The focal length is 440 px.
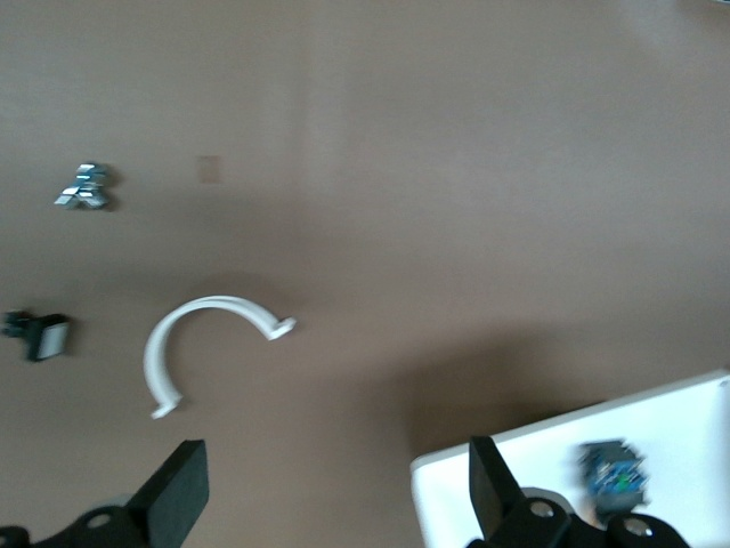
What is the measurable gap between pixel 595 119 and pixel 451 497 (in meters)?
0.421

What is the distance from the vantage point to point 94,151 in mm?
471

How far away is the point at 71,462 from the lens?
1.816ft

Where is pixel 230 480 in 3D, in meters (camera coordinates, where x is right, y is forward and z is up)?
(-0.178, 0.569, -0.260)

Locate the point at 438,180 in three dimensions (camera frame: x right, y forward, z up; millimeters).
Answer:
(78, 495, 110)

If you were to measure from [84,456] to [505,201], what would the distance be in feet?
1.979

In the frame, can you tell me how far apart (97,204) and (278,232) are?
194 mm

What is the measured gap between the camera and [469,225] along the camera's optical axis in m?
0.508

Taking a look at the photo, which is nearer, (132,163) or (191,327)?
(132,163)

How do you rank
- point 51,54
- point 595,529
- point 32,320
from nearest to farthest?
point 595,529
point 51,54
point 32,320

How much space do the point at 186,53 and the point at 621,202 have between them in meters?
0.506

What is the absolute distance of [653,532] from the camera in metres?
0.091

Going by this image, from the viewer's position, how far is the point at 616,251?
523 mm

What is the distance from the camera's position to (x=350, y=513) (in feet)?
1.932

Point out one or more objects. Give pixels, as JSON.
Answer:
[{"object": "drawer", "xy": [535, 480]}]

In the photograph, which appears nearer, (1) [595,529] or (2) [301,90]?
(1) [595,529]

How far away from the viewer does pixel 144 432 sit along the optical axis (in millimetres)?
548

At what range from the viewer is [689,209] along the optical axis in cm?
51.5
